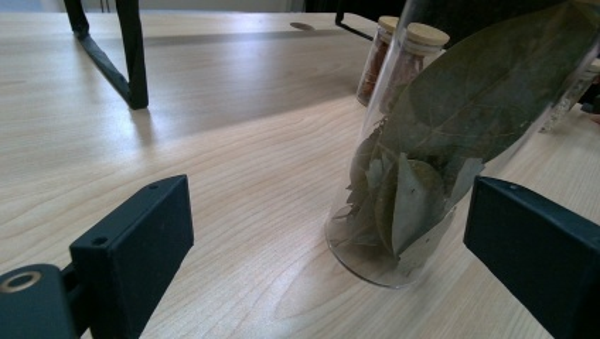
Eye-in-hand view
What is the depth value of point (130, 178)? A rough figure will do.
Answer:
8 inches
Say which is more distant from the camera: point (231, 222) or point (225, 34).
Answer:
Point (225, 34)
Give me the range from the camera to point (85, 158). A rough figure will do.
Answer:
8 inches
